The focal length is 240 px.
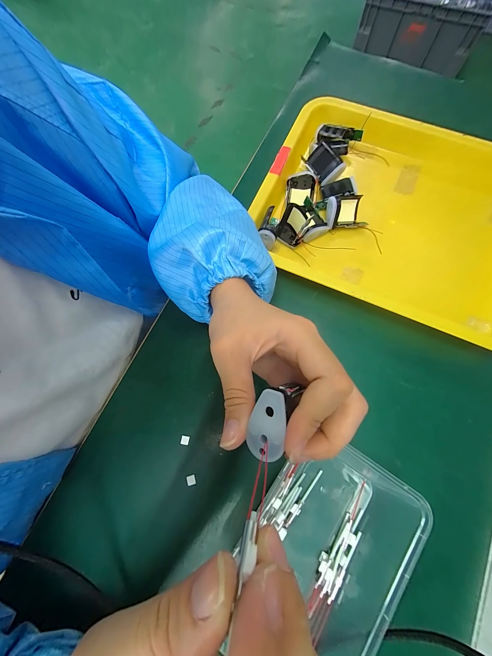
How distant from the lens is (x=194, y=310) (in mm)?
222

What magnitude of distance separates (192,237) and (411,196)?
0.31 metres

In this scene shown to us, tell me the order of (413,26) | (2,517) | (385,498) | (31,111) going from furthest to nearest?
(413,26) > (385,498) > (2,517) > (31,111)

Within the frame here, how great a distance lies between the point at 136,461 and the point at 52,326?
15.9 cm

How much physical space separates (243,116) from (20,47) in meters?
1.73

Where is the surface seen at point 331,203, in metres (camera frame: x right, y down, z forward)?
(0.101, -0.147, 0.285)

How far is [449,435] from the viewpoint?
0.25 m

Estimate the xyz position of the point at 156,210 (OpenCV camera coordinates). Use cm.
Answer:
(-9.2, -12.1, 24.9)

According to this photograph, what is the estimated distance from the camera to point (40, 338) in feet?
0.64

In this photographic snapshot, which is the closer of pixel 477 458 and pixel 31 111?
pixel 31 111

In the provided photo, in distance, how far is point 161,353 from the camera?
27.8cm

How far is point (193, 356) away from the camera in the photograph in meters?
0.28

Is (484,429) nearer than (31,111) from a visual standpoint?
No

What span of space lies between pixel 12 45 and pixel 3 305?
15.4cm

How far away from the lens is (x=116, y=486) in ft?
0.81

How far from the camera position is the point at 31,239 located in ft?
0.51

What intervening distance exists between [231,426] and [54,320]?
179mm

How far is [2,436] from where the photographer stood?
171 mm

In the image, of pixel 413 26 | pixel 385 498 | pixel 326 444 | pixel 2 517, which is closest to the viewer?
pixel 326 444

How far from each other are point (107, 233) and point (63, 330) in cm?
9.2

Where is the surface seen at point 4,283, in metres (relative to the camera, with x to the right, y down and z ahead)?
(-0.167, -0.031, 0.167)

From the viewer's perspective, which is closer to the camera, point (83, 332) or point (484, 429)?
point (83, 332)

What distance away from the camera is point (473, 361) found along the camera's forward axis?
25.6cm
